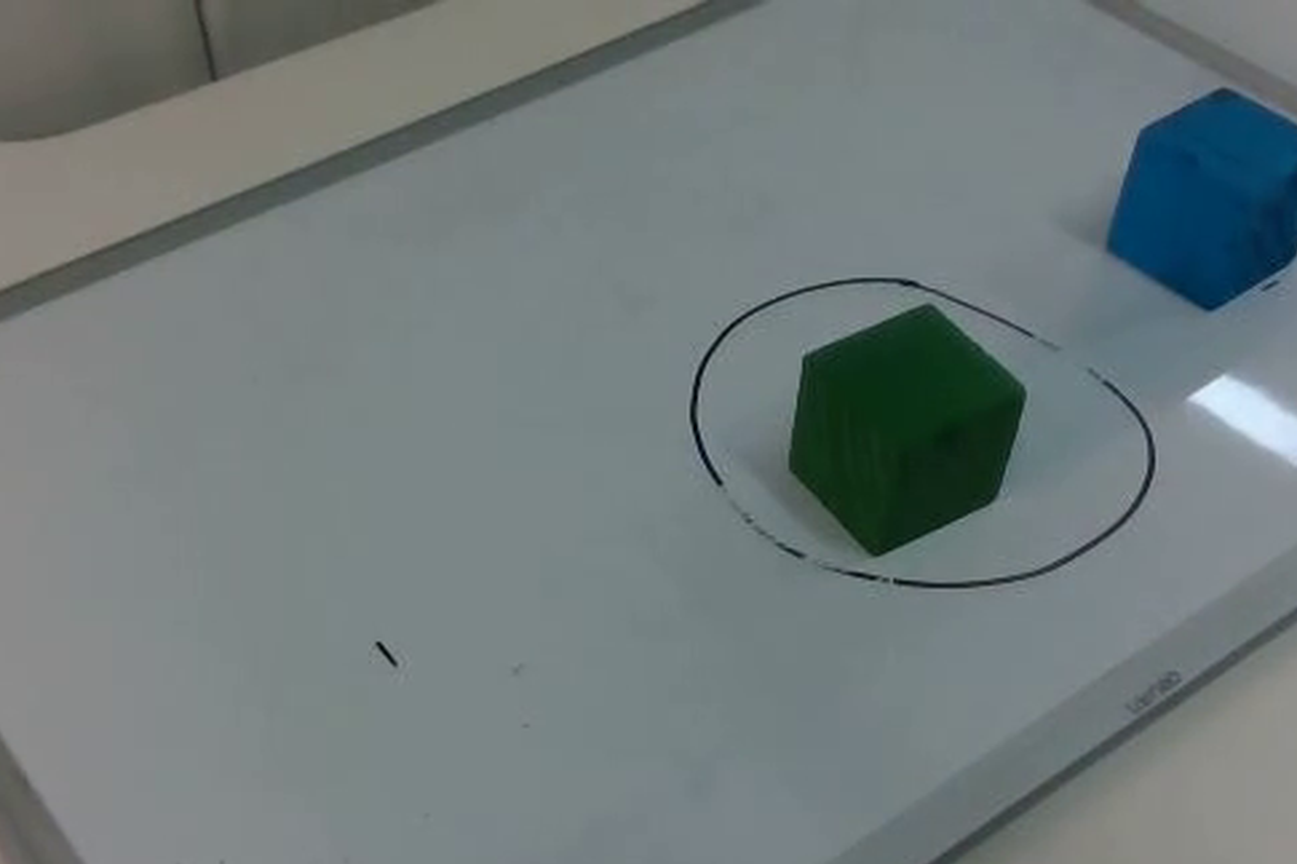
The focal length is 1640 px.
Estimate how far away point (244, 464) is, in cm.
55.5
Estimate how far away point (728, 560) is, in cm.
52.0
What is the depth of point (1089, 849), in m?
0.452
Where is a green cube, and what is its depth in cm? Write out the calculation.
Position in the image: (902, 432)
Edges: (796, 476), (1015, 376)
Apparent span = √((1015 - 796)² + (476 - 376)²) = 241 px
Physical span ≈ 7.4 cm
Depth = focal length × physical span / apparent span = 1640 × 7.4 / 241 = 50.4 cm
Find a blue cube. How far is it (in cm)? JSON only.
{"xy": [1218, 196], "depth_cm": 56.7}
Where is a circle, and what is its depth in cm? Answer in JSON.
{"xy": [929, 581], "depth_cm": 51.3}
